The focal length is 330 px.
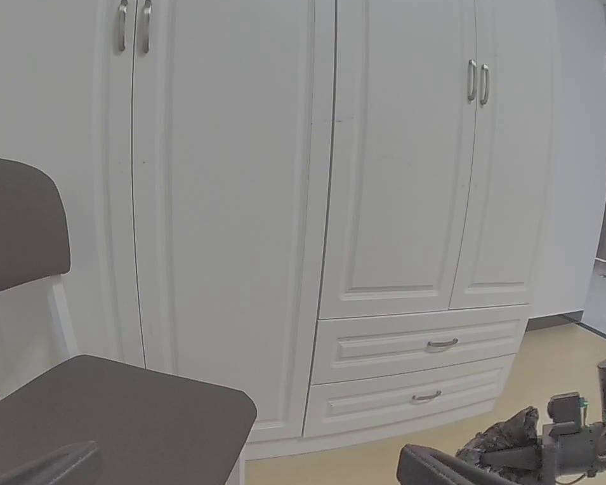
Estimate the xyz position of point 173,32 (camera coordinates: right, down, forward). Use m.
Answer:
(-0.231, -0.412, 0.551)

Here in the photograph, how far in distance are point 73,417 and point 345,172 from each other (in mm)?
671

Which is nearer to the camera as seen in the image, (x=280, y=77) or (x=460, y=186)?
(x=280, y=77)

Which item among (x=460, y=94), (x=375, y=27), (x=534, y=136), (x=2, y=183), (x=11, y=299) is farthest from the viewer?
(x=534, y=136)

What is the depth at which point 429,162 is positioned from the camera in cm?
78.0

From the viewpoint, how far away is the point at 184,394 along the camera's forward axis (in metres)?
0.43

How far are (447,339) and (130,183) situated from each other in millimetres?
914

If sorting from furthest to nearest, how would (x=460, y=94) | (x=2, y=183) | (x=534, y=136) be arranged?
(x=534, y=136)
(x=460, y=94)
(x=2, y=183)

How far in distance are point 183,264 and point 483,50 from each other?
0.92 metres

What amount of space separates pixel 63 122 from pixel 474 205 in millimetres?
976

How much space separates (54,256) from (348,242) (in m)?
0.60

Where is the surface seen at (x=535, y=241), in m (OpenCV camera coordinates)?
(0.752, -0.022, 0.966)

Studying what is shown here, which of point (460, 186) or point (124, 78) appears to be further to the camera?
point (460, 186)

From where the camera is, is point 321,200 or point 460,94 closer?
point 321,200

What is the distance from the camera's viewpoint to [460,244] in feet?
2.82

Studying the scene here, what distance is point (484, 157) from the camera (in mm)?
832

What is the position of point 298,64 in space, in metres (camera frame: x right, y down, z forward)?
(-0.001, -0.363, 0.640)

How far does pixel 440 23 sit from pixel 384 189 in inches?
17.68

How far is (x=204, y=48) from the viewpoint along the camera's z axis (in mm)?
576

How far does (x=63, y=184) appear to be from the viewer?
0.53 meters

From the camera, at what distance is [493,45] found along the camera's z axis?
2.572 ft

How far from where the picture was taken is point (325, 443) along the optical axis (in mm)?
862

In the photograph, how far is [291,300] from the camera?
2.397 ft
